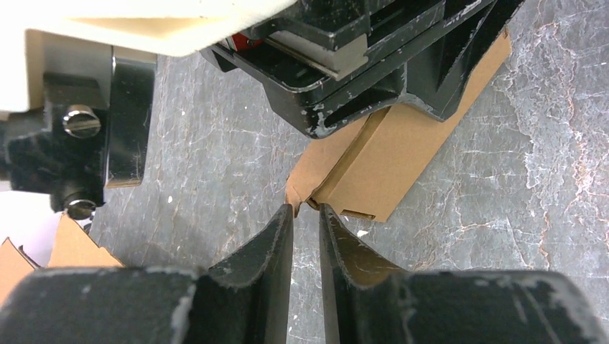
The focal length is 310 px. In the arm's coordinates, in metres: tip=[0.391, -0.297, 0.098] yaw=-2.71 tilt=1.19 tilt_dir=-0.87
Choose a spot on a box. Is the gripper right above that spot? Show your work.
Box: at (360, 166)
Going straight down, the gripper lands at: (305, 211)
Error right in the picture ≈ 0.027 m
Error up in the picture ≈ 0.020 m
Picture right, in the arm's axes = (cos(yaw), sin(yaw)) = (cos(-2.71), sin(-2.71)) = (-0.908, -0.418)
Picture up, in the arm's axes = (-sin(yaw), cos(yaw)) = (0.418, -0.908)
Move = error right × picture right + error up × picture up = 0.027 × (-0.908, -0.418) + 0.020 × (0.418, -0.908) = (-0.016, -0.029) m
Target = tip + move = (0.391, -0.297) + (-0.016, -0.029) = (0.375, -0.326) m
Distance to move = √((-0.016)² + (-0.029)²) = 0.033 m
Lined up (within 0.02 m)? 0.033 ≥ 0.02, so no
